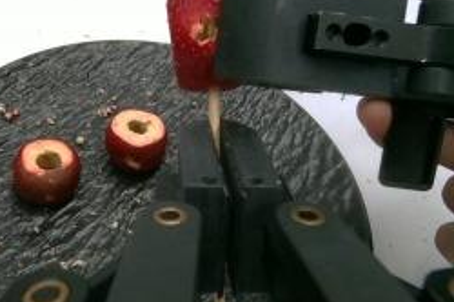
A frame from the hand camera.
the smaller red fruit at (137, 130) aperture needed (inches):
1.1
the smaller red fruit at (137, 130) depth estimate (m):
0.197
